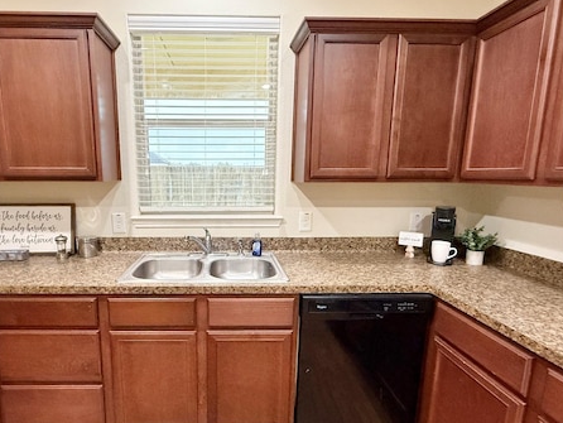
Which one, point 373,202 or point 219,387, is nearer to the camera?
point 219,387

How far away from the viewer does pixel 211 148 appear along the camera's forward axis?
2162 millimetres

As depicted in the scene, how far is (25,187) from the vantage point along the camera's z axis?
6.34 ft

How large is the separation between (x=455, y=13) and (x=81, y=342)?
9.25 feet

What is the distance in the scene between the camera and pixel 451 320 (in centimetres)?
159

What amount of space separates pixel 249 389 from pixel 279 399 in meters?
0.17

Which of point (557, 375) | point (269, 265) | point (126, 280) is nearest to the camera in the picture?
point (557, 375)

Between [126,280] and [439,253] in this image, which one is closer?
[126,280]

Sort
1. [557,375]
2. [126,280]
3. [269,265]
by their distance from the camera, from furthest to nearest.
[269,265]
[126,280]
[557,375]

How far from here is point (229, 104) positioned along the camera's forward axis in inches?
84.5

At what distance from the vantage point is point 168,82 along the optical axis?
6.78 feet

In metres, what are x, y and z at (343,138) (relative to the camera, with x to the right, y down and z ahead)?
(0.31, -0.39, 1.93)

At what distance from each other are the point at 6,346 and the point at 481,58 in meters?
2.75

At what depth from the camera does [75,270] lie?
1.66 metres

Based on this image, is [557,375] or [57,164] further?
[57,164]

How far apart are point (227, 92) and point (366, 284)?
140 centimetres

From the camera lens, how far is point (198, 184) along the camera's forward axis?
85.6 inches

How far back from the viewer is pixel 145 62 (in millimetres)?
2029

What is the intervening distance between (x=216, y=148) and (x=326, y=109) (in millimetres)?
721

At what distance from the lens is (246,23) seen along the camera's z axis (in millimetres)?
2079

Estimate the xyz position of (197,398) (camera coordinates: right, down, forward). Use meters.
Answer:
(-0.44, 0.96, 1.63)

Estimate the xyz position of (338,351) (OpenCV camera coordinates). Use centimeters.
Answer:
(27, 69, 168)

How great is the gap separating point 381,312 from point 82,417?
1.59m
